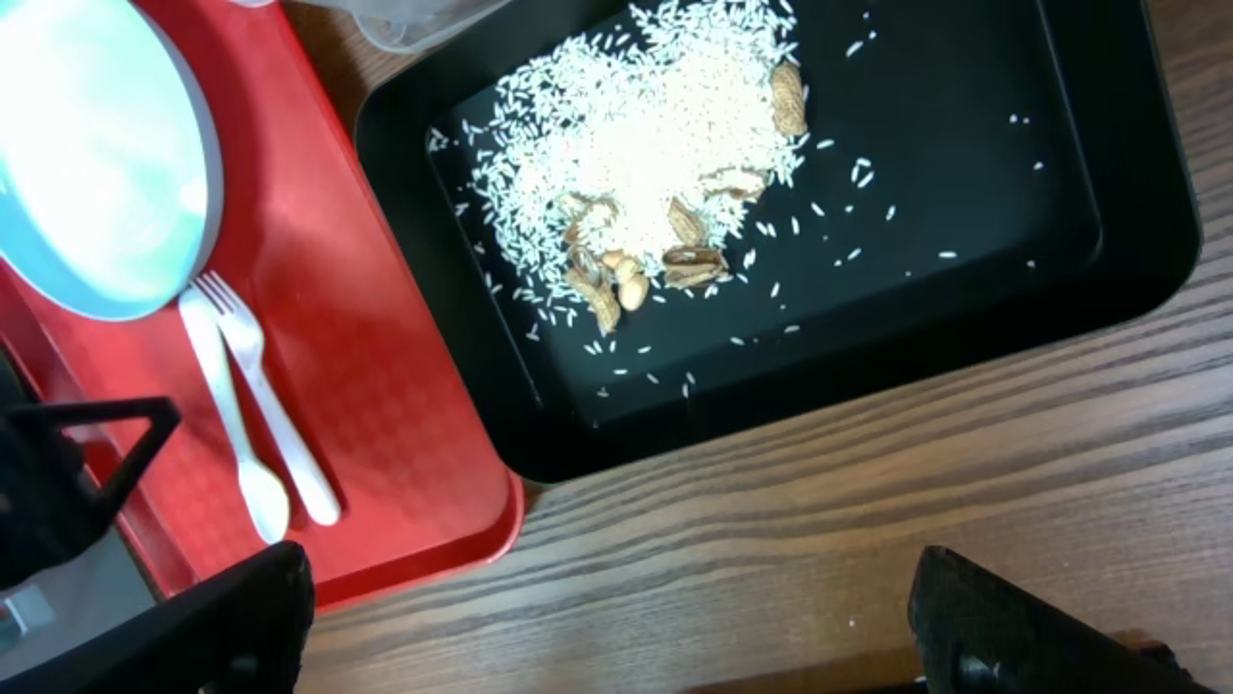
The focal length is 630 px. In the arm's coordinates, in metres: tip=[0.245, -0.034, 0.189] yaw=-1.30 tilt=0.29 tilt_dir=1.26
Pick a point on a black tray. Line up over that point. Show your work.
Black tray: pixel (1072, 234)
Spot straight below the gripper: (719, 309)
Gap right in the picture ≈ 0.132 m
Gap up in the picture ≈ 0.037 m
Picture right, in the arm's axes = (cos(yaw), sin(yaw)) = (cos(-1.30), sin(-1.30)) = (0.267, -0.964)
Picture up, in the arm's axes = (-sin(yaw), cos(yaw)) = (0.964, 0.267)
Move = gap right * picture right + gap up * picture up = 0.132 * (0.267, -0.964) + 0.037 * (0.964, 0.267) = (0.071, -0.117) m
Target = tip + move = (0.245, -0.034) + (0.071, -0.117) = (0.316, -0.151) m
Distance to move = sqrt(0.071^2 + (-0.117)^2) = 0.137 m
Lined up before moving (within 0.02 m)? 0.137 >= 0.02, so no
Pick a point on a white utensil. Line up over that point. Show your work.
White utensil: pixel (237, 320)
Spot straight below the gripper: (719, 309)
Gap right in the picture ≈ -0.265 m
Gap up in the picture ≈ -0.020 m
Picture right, in the arm's axes = (cos(yaw), sin(yaw)) = (cos(-1.30), sin(-1.30)) = (0.267, -0.964)
Picture up, in the arm's axes = (-sin(yaw), cos(yaw)) = (0.964, 0.267)
Move = gap right * picture right + gap up * picture up = -0.265 * (0.267, -0.964) + (-0.020) * (0.964, 0.267) = (-0.090, 0.250) m
Target = tip + move = (0.245, -0.034) + (-0.090, 0.250) = (0.155, 0.216) m
Distance to move = sqrt((-0.090)^2 + 0.250^2) = 0.266 m
Lined up before moving (within 0.02 m)? 0.266 >= 0.02, so no
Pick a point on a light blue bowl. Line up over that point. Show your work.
Light blue bowl: pixel (108, 137)
Spot straight below the gripper: (719, 309)
Gap right in the picture ≈ -0.337 m
Gap up in the picture ≈ 0.079 m
Picture right, in the arm's axes = (cos(yaw), sin(yaw)) = (cos(-1.30), sin(-1.30)) = (0.267, -0.964)
Picture up, in the arm's axes = (-sin(yaw), cos(yaw)) = (0.964, 0.267)
Move = gap right * picture right + gap up * picture up = -0.337 * (0.267, -0.964) + 0.079 * (0.964, 0.267) = (-0.014, 0.346) m
Target = tip + move = (0.245, -0.034) + (-0.014, 0.346) = (0.231, 0.312) m
Distance to move = sqrt((-0.014)^2 + 0.346^2) = 0.346 m
Lined up before moving (within 0.02 m)? 0.346 >= 0.02, so no
